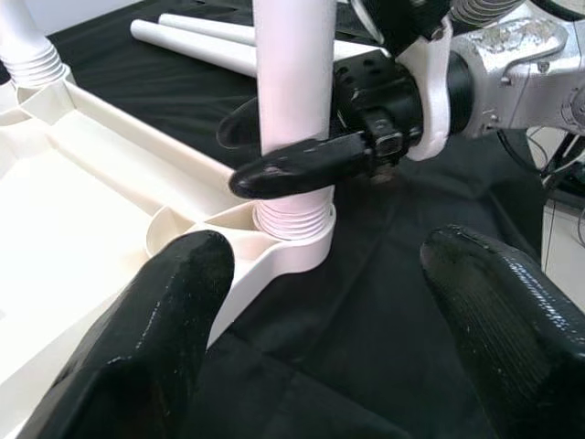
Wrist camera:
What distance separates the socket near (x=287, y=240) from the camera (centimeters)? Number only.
23.0
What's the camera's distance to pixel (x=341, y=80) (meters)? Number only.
0.193
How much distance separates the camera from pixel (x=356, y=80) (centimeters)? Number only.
18.8
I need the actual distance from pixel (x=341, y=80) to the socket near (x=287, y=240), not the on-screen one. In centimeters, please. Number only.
9.7
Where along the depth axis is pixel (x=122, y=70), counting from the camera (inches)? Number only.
18.0
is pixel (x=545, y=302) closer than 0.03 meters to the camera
no
